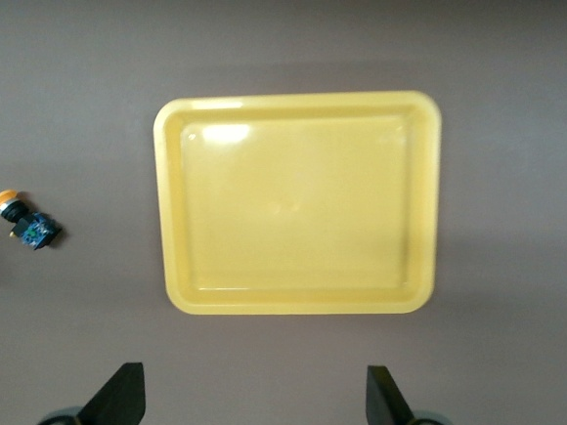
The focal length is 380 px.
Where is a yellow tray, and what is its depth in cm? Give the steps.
Pixel: (299, 197)
Opposite edges: (159, 204), (436, 202)
Apparent size = √((436 − 159)² + (204 − 202)²) = 277 px
Physical size ≈ 33.6 cm
Depth = focal length × physical size ÷ apparent size = 380 × 33.6 ÷ 277 = 46.1 cm
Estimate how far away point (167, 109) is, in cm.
44.3
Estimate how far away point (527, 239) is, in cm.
47.3
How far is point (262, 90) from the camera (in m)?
0.459
